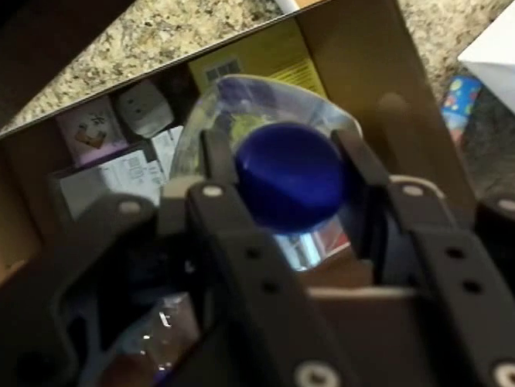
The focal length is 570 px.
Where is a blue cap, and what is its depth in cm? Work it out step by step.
Position in the image: (289, 163)
Opposite edges: (284, 122), (297, 233)
Size in the image = √((297 − 284)² + (233 − 122)²) = 112 px
Physical size ≈ 3.0 cm
Distance = focal length × physical size ÷ size in the image = 570 × 3.0 ÷ 112 = 15.3 cm
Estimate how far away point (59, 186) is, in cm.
66.2
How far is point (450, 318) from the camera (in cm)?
8.1
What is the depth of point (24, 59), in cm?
150.2
